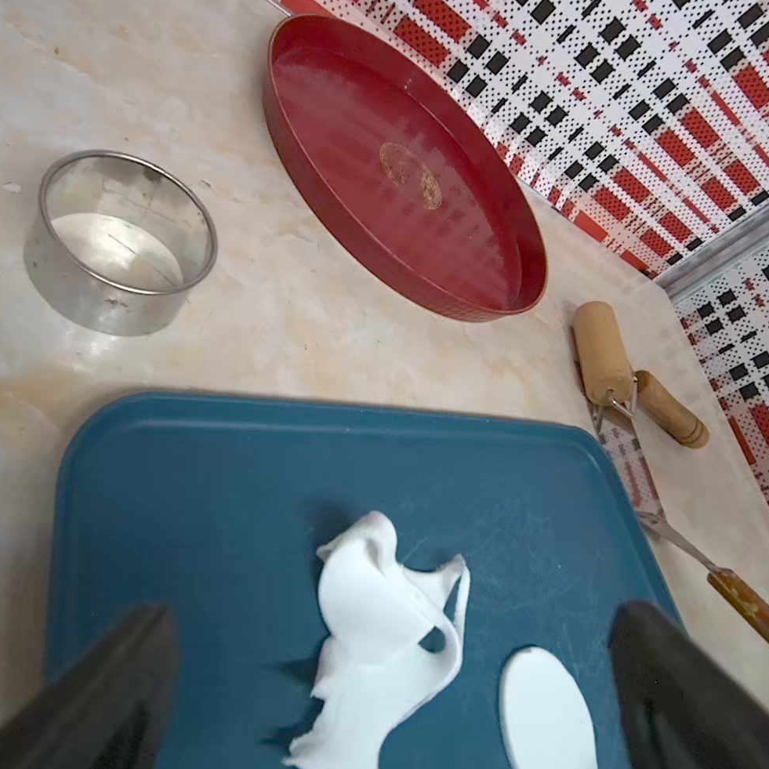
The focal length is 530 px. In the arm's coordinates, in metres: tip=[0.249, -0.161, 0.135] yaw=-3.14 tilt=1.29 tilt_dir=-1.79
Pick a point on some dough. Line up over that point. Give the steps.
Dough: pixel (386, 643)
Going straight down, the gripper lands at: (149, 728)
Offset right in the picture ≈ 0.083 m
Offset up in the picture ≈ 0.033 m
Picture right, in the arm's axes = (cos(yaw), sin(yaw)) = (cos(-3.14), sin(-3.14)) = (-1.000, -0.002)
Picture up, in the arm's axes = (-sin(yaw), cos(yaw)) = (0.002, -1.000)
Move = offset right × picture right + offset up × picture up = 0.083 × (-1.000, -0.002) + 0.033 × (0.002, -1.000) = (-0.083, -0.033) m
Target = tip + move = (0.249, -0.161) + (-0.083, -0.033) = (0.166, -0.194) m
Length of the move = √((-0.083)² + (-0.033)²) = 0.089 m
Lined up already (within 0.02 m)? 0.089 ≥ 0.02, so no
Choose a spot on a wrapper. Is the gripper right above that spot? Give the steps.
Wrapper: pixel (552, 725)
Going straight down, the gripper lands at: (149, 728)
Offset right in the picture ≈ 0.187 m
Offset up in the picture ≈ 0.016 m
Picture right, in the arm's axes = (cos(yaw), sin(yaw)) = (cos(-3.14), sin(-3.14)) = (-1.000, -0.002)
Picture up, in the arm's axes = (-sin(yaw), cos(yaw)) = (0.002, -1.000)
Move = offset right × picture right + offset up × picture up = 0.187 × (-1.000, -0.002) + 0.016 × (0.002, -1.000) = (-0.187, -0.016) m
Target = tip + move = (0.249, -0.161) + (-0.187, -0.016) = (0.062, -0.177) m
Length of the move = √((-0.187)² + (-0.016)²) = 0.188 m
Lined up (within 0.02 m)? 0.188 ≥ 0.02, so no
